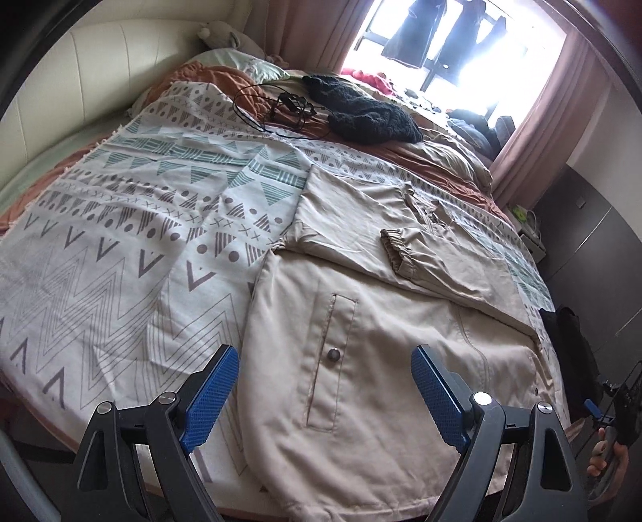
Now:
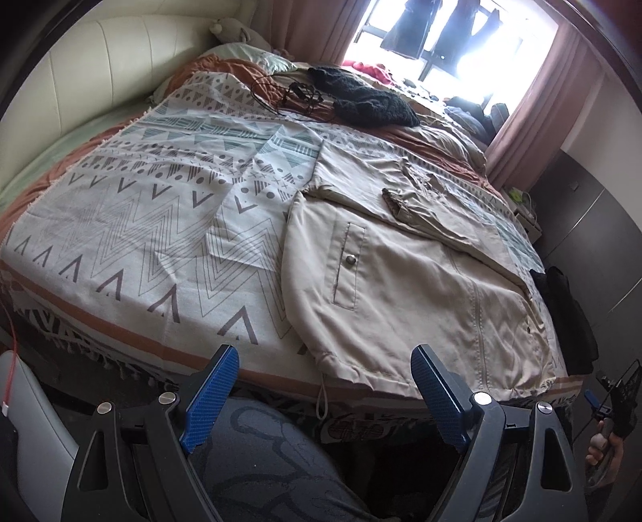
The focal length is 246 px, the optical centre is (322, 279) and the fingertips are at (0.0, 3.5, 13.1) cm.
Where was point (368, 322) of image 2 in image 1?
[351, 446]
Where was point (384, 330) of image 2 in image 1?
[369, 451]
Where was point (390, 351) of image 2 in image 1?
[374, 478]
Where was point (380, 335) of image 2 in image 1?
[364, 460]
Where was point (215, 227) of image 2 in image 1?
[159, 314]
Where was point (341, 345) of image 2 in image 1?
[312, 484]
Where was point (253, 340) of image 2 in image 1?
[207, 478]
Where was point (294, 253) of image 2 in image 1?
[254, 366]
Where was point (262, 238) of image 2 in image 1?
[217, 328]
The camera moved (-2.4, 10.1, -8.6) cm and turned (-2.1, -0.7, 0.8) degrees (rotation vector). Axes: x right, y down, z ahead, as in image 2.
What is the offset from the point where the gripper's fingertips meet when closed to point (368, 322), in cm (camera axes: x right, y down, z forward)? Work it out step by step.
Match in image 1: (351, 446)
Lens distortion: too large to triangulate
Depth ≈ 28.4 cm
Right of the camera ≈ 5.5 cm
Down from the camera ≈ 5.1 cm
From the fingertips = (right, down, depth) − fingertips = (5.5, 5.1, 28.4) − (0.0, 3.5, 13.1) = (5.5, 1.6, 15.3) cm
Between the fingers? no
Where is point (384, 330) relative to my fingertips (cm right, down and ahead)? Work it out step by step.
Match in image 1: (369, 451)
Lens distortion: too large to triangulate
Depth ≈ 28.3 cm
Right of the camera ≈ 7.4 cm
Down from the camera ≈ 6.1 cm
From the fingertips = (right, down, depth) − fingertips = (7.4, 6.1, 28.3) − (0.0, 3.5, 13.1) = (7.4, 2.6, 15.2) cm
Between the fingers? no
